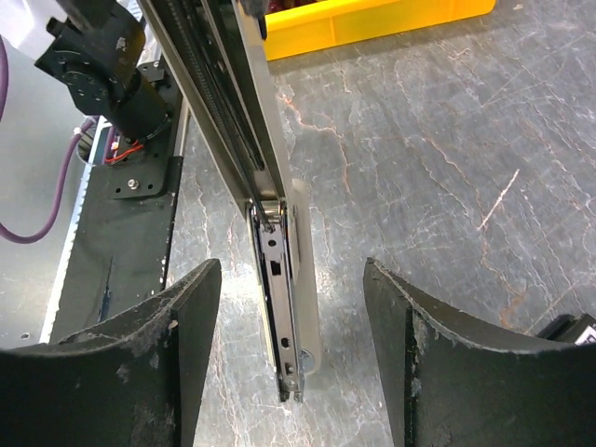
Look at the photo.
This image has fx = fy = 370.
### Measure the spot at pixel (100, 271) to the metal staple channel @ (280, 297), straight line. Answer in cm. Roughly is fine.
27

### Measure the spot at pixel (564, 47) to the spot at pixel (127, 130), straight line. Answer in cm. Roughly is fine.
46

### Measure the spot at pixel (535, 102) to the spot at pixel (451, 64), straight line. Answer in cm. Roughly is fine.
9

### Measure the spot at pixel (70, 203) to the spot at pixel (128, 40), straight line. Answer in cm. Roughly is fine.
20

